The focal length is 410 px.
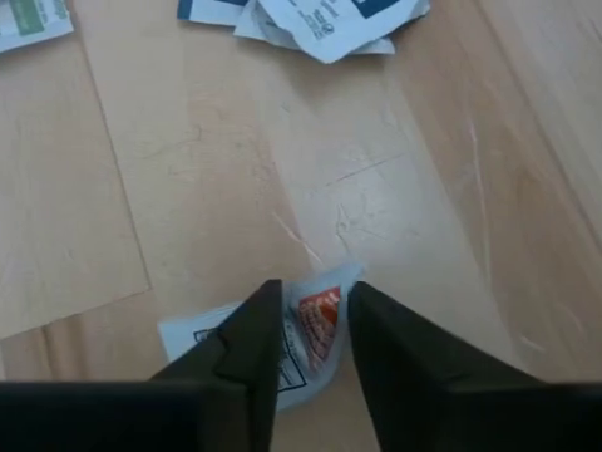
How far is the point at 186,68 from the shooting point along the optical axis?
0.121 metres

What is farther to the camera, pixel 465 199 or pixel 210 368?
pixel 465 199

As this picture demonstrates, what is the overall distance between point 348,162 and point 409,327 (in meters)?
0.056

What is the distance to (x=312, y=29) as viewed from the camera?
0.116 m

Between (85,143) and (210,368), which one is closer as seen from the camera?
(210,368)

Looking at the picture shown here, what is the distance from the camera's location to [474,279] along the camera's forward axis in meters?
0.117

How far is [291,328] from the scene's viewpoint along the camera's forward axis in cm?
11.1

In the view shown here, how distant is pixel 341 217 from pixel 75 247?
75 mm

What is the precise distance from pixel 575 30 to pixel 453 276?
8.8cm

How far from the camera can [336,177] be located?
0.390 feet

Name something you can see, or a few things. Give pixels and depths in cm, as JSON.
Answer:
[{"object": "red-printed packet", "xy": [317, 323], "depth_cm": 11.2}]

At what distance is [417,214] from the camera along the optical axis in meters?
0.119

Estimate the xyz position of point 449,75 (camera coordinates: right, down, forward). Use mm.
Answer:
(45, -46, 126)

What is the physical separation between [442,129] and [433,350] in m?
0.075

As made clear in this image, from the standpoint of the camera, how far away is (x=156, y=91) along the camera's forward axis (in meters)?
0.119

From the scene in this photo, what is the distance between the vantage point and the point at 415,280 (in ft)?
0.380

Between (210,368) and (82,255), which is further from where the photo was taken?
(82,255)

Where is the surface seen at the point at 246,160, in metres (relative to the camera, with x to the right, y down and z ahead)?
(-0.016, -0.019, 0.118)
